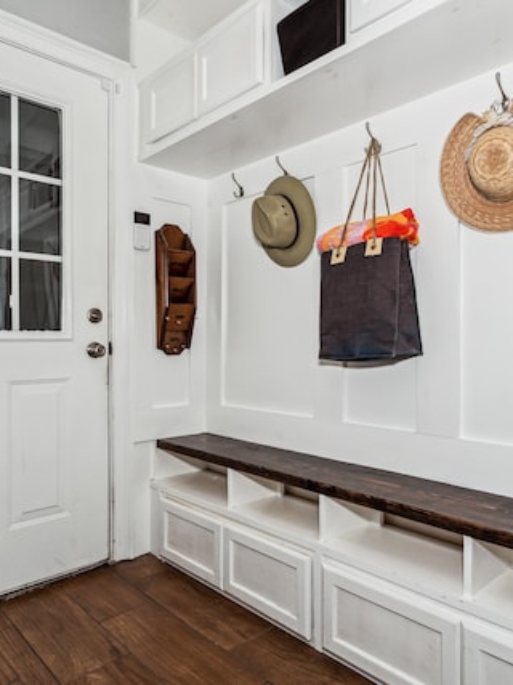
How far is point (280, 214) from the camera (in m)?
2.209
